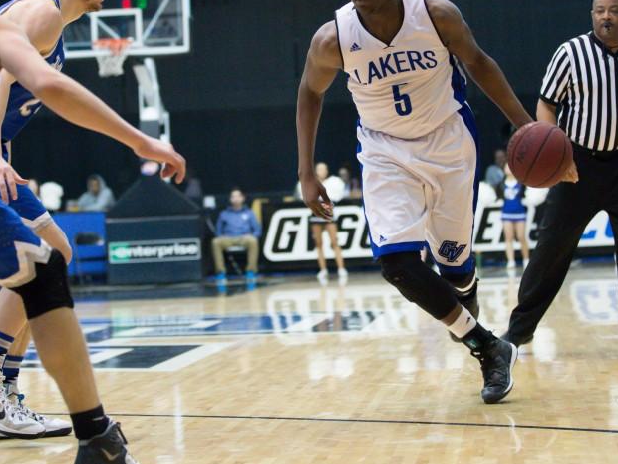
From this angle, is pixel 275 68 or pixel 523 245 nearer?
pixel 523 245

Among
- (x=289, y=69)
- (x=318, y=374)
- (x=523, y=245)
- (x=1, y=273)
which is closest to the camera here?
(x=1, y=273)

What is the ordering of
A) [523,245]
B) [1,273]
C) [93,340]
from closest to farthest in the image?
[1,273], [93,340], [523,245]

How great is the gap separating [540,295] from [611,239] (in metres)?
10.1

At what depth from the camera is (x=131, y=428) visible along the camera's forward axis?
13.9 feet

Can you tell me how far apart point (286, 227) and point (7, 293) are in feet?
39.0

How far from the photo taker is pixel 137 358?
6608mm

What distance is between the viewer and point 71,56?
1572 cm

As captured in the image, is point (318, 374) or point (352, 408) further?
point (318, 374)

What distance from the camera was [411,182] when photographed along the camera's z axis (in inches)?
189

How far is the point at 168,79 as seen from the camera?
21451 millimetres

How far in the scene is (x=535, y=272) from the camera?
5.93m

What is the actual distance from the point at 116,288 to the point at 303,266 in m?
2.78

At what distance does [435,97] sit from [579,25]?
16.7 m

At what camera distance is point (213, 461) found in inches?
141

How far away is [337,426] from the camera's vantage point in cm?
415

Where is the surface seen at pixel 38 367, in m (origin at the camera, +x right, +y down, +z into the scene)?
(-1.50, 0.75, 6.23)

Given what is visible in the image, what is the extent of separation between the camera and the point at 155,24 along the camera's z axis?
15.5 m

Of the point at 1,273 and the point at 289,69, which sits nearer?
the point at 1,273

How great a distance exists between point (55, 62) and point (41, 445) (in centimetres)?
144

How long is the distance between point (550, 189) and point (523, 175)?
41.5 inches

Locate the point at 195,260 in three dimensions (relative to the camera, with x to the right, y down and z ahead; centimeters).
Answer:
(-151, 39, 1504)

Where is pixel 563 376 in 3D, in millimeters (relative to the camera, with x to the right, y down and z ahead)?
(1143, 649, 5199)
